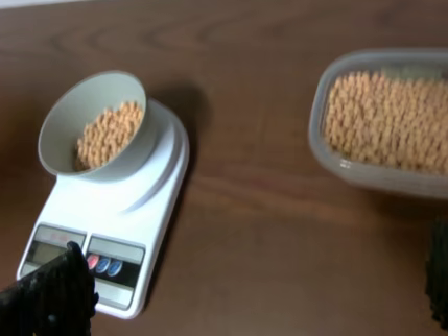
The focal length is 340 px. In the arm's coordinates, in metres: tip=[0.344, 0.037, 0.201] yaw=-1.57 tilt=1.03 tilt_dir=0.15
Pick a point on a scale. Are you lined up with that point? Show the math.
Scale: pixel (105, 215)
Where the gripper would land, going straight down: (313, 333)
Gap right in the picture ≈ -0.197 m
Gap up in the picture ≈ 0.107 m
Picture right, in the arm's axes = (cos(yaw), sin(yaw)) = (cos(-1.57), sin(-1.57)) = (0.001, -1.000)
Picture up, in the arm's axes = (-sin(yaw), cos(yaw)) = (1.000, 0.001)
Move = gap right × picture right + gap up × picture up = -0.197 × (0.001, -1.000) + 0.107 × (1.000, 0.001) = (0.107, 0.197) m
New position = tip + move = (0.344, 0.037) + (0.107, 0.197) = (0.451, 0.234) m
Distance to move = √(0.107² + 0.197²) = 0.224 m
Lined up (within 0.02 m)? 0.224 ≥ 0.02, so no
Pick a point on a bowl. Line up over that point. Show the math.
Bowl: pixel (112, 87)
Where the gripper would land, going straight down: (313, 333)
Gap right in the picture ≈ -0.186 m
Gap up in the picture ≈ 0.231 m
Picture right, in the arm's axes = (cos(yaw), sin(yaw)) = (cos(-1.57), sin(-1.57)) = (0.001, -1.000)
Picture up, in the arm's axes = (-sin(yaw), cos(yaw)) = (1.000, 0.001)
Move = gap right × picture right + gap up × picture up = -0.186 × (0.001, -1.000) + 0.231 × (1.000, 0.001) = (0.231, 0.186) m
New position = tip + move = (0.344, 0.037) + (0.231, 0.186) = (0.575, 0.223) m
Distance to move = √(0.231² + 0.186²) = 0.297 m
Lined up before moving (within 0.02 m)? 0.297 ≥ 0.02, so no
